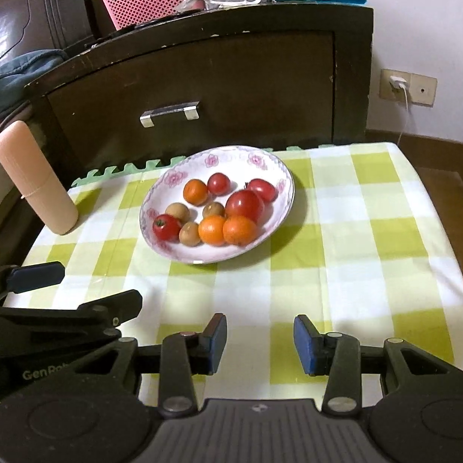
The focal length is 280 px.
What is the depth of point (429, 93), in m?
0.59
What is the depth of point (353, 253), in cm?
27.7
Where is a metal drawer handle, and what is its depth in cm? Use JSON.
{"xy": [188, 110], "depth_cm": 33.5}
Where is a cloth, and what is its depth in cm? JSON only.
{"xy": [360, 256], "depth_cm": 27.4}
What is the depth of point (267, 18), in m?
0.24
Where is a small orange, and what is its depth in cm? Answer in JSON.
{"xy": [211, 226], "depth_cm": 28.1}
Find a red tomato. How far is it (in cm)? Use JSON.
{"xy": [245, 202], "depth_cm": 28.1}
